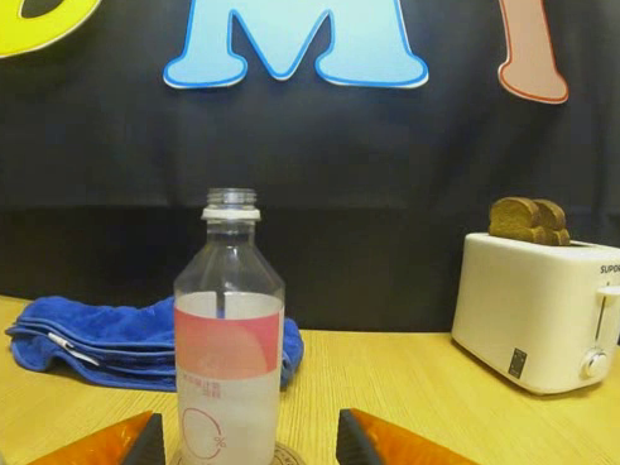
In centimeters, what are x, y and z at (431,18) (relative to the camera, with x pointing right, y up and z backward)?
(18.6, 34.7, -49.1)

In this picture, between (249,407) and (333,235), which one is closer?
(249,407)

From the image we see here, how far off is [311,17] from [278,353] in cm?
50.4

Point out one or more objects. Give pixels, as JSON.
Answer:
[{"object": "table", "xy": [575, 447]}]

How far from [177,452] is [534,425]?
0.282 meters

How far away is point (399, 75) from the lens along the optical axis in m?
0.496

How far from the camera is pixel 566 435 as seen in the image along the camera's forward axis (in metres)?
0.240

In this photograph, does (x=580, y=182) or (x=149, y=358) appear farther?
(x=580, y=182)

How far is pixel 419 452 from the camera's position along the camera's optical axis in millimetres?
107

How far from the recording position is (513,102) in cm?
50.0

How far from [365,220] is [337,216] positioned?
0.118ft

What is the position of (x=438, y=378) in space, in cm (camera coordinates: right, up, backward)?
(13.8, -16.8, -38.1)

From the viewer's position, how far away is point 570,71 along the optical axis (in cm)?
49.7

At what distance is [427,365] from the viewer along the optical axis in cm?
41.5

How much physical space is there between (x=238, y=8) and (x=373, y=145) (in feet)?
0.967

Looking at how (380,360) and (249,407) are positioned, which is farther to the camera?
(380,360)

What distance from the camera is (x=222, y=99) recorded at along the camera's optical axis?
49.9cm

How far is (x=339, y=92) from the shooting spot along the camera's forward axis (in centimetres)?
49.8
